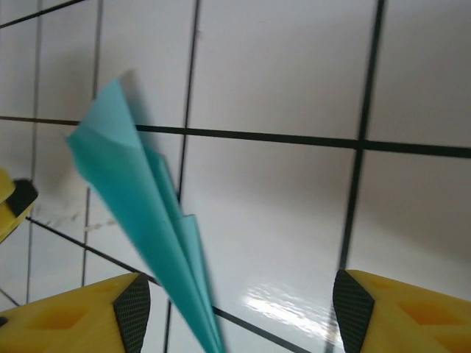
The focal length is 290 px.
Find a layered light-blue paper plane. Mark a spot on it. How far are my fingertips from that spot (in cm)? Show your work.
Where the fingertips would meet: pixel (241, 286), depth: about 9.3 cm
Layered light-blue paper plane: pixel (128, 174), depth: about 19.2 cm
Ahead = object depth - fingertip depth = 19.2 - 9.3 = 9.9 cm
Right of the fingertips: about -7.3 cm
Down from the fingertips: about -3.8 cm
Straight-line distance = sqrt(ahead^2 + right^2 + down^2) = sqrt(9.9^2 + (-7.3)^2 + (-3.8)^2) = 12.9 cm
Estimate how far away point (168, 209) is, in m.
0.179
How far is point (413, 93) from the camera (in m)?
0.111
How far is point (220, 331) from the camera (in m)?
0.164
